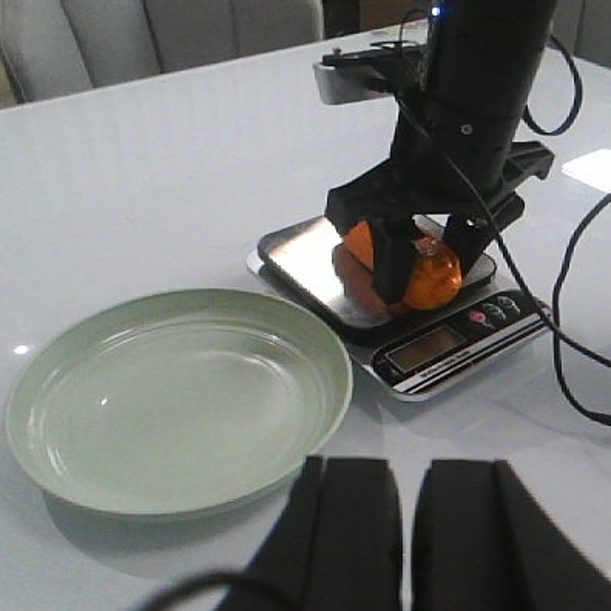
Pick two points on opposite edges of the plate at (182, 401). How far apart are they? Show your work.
Actual size ≈ 19.2 cm
Opposite edges: (8, 431), (351, 374)
Size in pixels = √((351 - 8)² + (431 - 374)²) = 348 px
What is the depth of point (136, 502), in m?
0.408
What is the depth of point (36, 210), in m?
0.666
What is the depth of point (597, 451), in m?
0.464
